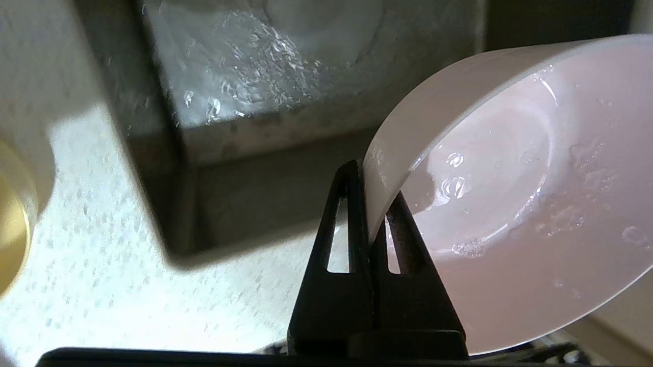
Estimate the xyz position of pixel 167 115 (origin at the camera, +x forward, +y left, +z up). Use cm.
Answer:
(39.4, 19.2, 8.7)

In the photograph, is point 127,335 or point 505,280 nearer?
point 505,280

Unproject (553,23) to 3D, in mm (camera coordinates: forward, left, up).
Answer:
(396, -273, 200)

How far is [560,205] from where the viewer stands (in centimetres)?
16.5

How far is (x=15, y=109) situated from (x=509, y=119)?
0.267 meters

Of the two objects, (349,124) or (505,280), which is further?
(349,124)

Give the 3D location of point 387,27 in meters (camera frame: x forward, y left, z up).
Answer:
(0.461, -0.084, 0.225)

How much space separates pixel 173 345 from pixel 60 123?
0.189m

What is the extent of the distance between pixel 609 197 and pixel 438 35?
0.415 metres

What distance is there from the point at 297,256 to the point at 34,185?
0.620ft

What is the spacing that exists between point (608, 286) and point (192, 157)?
42.0 cm

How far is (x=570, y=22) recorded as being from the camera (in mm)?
382

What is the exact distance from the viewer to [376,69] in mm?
479

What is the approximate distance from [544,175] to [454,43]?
40.8cm

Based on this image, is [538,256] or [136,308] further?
[136,308]

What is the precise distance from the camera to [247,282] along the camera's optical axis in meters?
0.282

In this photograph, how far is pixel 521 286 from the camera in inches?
6.55

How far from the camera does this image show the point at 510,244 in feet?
0.575

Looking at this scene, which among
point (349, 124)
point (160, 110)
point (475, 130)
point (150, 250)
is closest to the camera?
point (475, 130)

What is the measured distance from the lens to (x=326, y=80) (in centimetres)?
46.1

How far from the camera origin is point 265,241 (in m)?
0.270

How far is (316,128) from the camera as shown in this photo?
1.586 ft

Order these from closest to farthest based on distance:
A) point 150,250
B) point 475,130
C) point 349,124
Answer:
point 475,130 < point 150,250 < point 349,124
